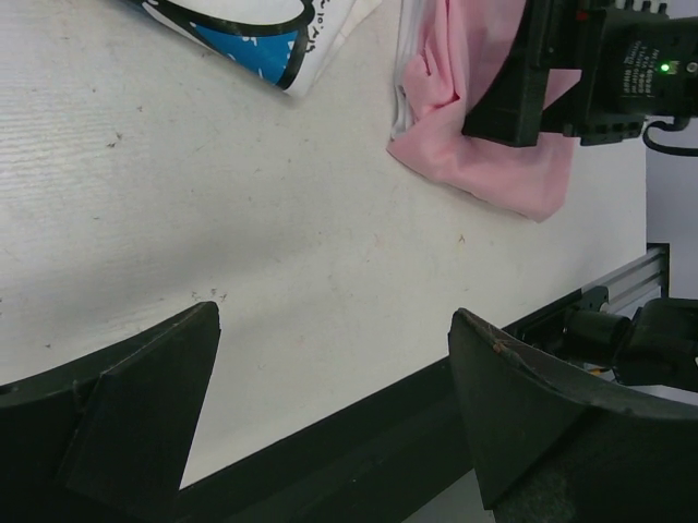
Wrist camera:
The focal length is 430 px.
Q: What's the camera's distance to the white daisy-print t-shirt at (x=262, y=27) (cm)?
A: roughly 24.2 centimetres
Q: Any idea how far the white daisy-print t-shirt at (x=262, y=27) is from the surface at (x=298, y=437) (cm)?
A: roughly 27.4 centimetres
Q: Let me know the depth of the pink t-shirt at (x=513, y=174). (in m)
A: roughly 0.381 metres
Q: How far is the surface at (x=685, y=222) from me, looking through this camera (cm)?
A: roughly 65.6 centimetres
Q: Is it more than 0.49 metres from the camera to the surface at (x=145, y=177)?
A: no
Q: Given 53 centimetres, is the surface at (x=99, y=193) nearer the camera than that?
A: yes
